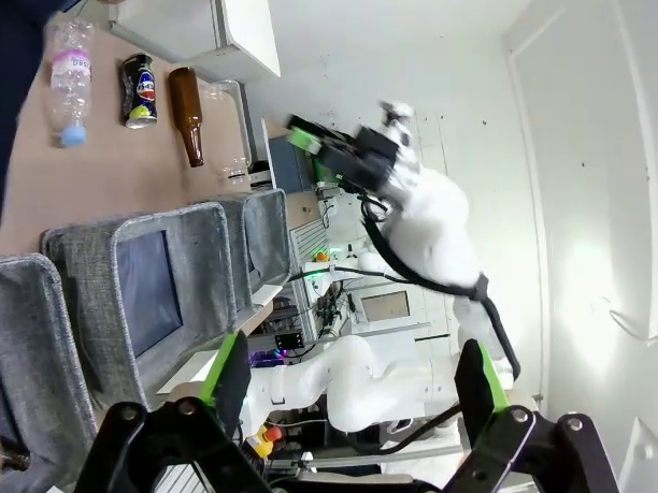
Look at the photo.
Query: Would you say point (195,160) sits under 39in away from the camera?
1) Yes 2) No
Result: 1
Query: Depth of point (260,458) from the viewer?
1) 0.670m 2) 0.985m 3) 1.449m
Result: 2
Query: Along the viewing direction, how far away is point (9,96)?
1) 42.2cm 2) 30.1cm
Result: 2
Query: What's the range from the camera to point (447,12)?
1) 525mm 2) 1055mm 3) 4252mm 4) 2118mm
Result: 4
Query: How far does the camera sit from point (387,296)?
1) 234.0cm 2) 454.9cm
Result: 1
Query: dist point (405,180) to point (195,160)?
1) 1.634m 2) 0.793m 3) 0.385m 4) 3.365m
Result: 3
